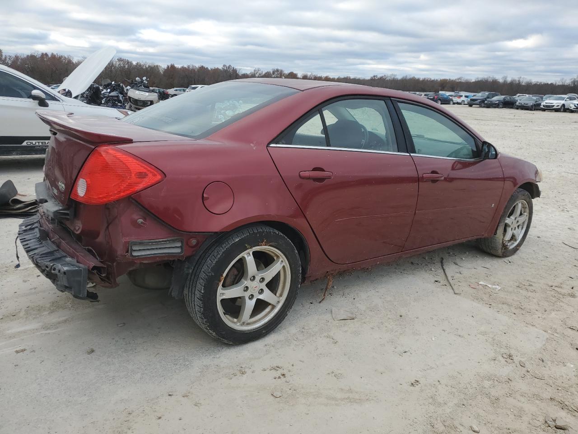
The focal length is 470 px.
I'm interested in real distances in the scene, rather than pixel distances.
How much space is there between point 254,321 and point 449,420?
1.23 meters

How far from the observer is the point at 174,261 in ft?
8.72

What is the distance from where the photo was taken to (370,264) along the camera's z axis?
3531 mm

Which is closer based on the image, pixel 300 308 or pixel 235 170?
pixel 235 170

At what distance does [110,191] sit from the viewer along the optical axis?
2.32m

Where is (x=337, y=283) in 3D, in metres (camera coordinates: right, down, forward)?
(0.41, 0.56, 3.90)

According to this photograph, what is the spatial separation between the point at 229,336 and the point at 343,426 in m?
0.87

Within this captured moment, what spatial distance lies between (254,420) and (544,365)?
73.2 inches

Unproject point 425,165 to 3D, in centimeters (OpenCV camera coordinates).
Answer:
(106, -40, 362)

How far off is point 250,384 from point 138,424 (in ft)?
1.99

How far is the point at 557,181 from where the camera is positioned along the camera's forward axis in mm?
8641

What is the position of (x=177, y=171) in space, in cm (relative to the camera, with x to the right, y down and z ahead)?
(-58, -24, 242)

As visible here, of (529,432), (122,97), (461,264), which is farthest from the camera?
(122,97)

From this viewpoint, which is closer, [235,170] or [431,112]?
[235,170]

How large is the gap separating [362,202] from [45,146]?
6.19 metres

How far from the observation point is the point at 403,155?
3.50m

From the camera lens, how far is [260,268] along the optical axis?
9.54 feet

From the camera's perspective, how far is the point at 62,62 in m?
49.1

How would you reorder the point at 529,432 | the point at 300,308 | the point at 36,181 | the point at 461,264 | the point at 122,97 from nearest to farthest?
1. the point at 529,432
2. the point at 300,308
3. the point at 461,264
4. the point at 36,181
5. the point at 122,97

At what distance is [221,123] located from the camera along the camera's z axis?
2881 millimetres

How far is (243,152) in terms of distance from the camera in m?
2.67

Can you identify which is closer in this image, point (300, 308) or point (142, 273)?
point (142, 273)

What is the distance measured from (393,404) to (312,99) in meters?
1.91
